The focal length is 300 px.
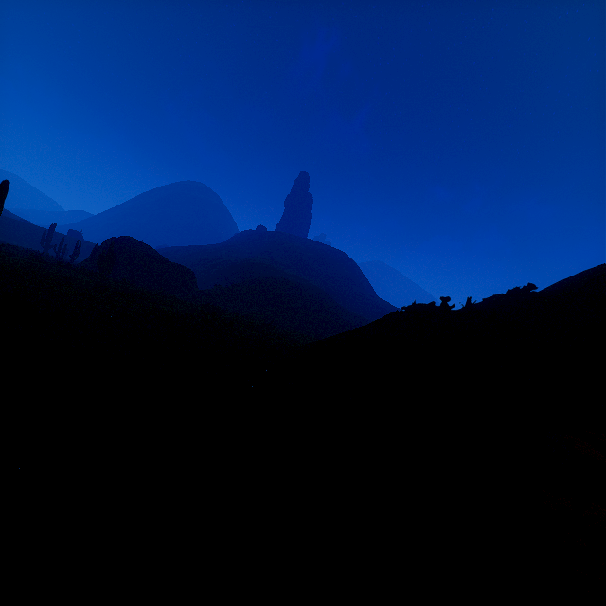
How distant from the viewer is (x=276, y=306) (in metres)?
38.2

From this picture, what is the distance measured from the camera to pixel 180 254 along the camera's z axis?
2948 inches

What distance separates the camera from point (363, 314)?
2489 inches

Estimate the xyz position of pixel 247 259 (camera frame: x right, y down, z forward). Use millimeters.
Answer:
(-10992, -8549, 60125)

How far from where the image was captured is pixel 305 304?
42094mm

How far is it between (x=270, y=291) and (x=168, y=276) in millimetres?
12614

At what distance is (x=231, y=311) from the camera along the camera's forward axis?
28.6m

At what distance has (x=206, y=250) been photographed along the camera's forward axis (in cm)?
7606

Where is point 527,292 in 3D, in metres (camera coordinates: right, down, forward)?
(9.92, -0.48, 13.36)

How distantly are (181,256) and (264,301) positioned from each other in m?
44.0

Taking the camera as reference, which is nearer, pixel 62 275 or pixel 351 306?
pixel 62 275

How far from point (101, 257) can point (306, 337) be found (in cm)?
1689

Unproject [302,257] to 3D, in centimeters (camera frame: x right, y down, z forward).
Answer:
(-11, -1106, 7300)

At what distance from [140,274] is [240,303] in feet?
36.1

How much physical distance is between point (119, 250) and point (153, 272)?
421 cm

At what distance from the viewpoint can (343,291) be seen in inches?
2672

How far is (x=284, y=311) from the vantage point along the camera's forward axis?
37625 millimetres

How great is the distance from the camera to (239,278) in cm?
4600

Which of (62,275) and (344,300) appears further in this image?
(344,300)

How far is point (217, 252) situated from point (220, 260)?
11723mm
